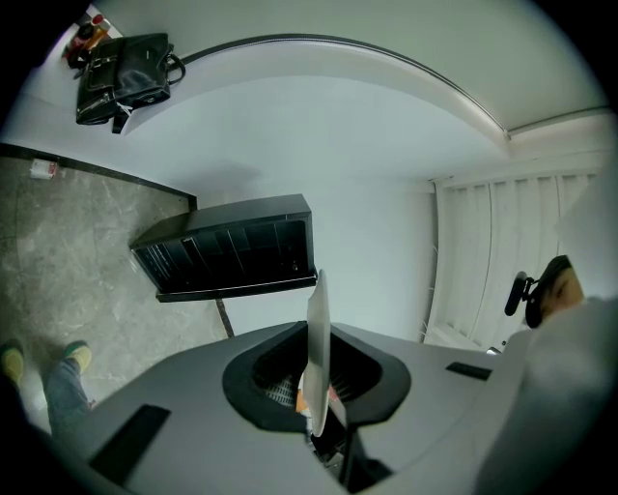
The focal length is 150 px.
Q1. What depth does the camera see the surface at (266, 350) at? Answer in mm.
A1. 61 mm

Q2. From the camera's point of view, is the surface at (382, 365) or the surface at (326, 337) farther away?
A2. the surface at (326, 337)

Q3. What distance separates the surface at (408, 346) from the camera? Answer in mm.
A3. 55 mm

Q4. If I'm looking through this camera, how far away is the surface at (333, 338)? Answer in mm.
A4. 80 mm

